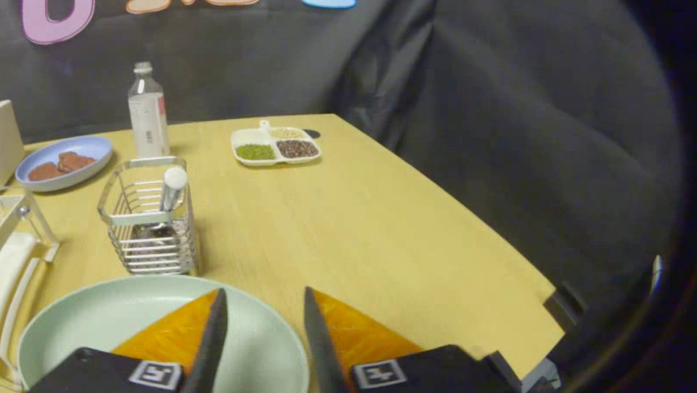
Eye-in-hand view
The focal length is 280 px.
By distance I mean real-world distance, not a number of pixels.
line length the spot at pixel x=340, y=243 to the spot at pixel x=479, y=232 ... 225 mm
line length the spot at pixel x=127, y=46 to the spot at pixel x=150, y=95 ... 374 mm
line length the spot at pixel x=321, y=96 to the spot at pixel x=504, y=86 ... 623 mm
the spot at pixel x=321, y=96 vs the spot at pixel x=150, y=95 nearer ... the spot at pixel x=150, y=95
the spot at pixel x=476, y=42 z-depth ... 782 mm
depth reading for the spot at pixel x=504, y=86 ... 770 mm
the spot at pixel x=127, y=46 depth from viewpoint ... 478 mm
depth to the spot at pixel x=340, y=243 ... 349 mm
